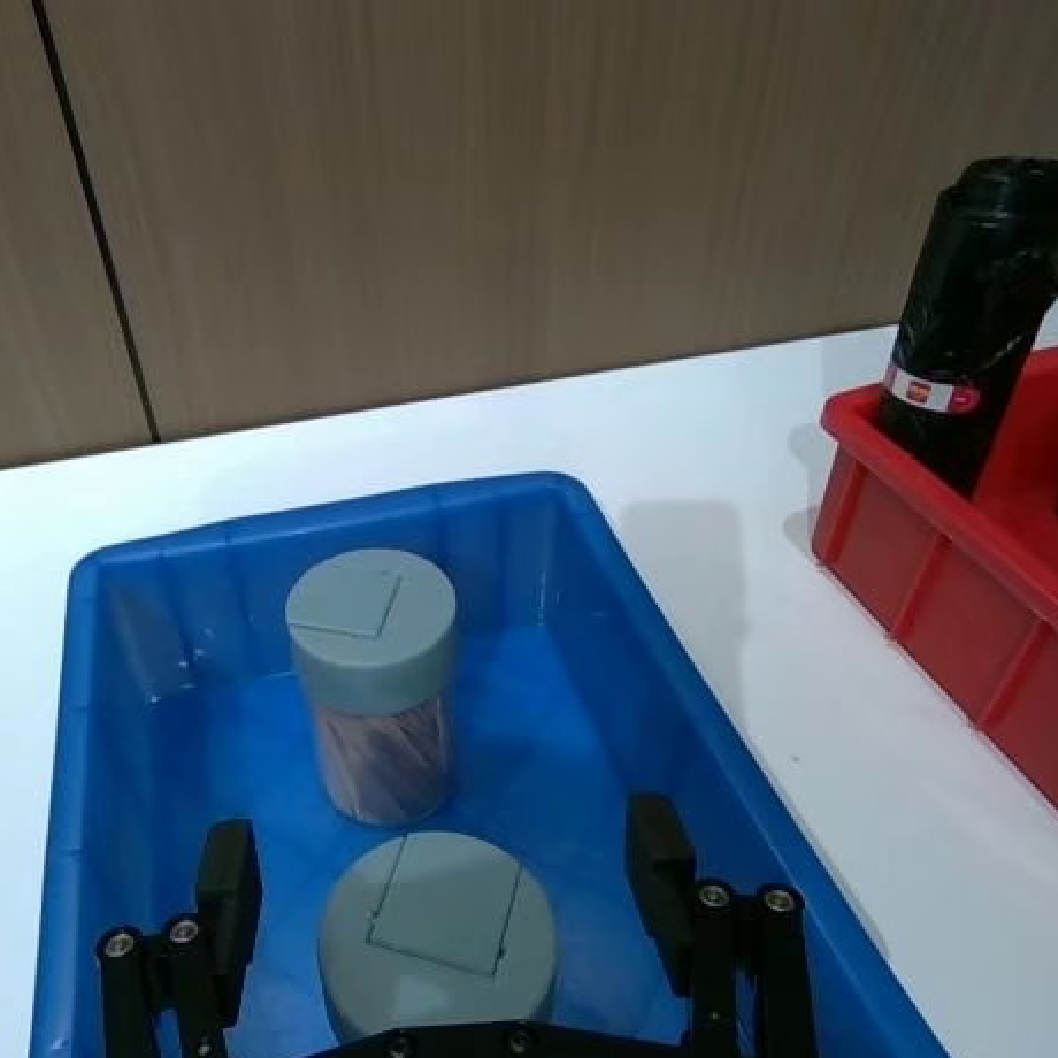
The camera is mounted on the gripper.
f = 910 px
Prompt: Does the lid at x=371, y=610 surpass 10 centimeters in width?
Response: No.

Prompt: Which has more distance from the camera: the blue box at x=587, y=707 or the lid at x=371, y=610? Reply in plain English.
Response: Between the lid at x=371, y=610 and the blue box at x=587, y=707, the object deeper in the scene is the blue box.

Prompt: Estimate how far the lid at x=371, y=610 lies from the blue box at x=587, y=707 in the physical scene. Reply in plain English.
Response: Measured in 3D, the distance from the blue box at x=587, y=707 to the lid at x=371, y=610 is 109 millimeters.

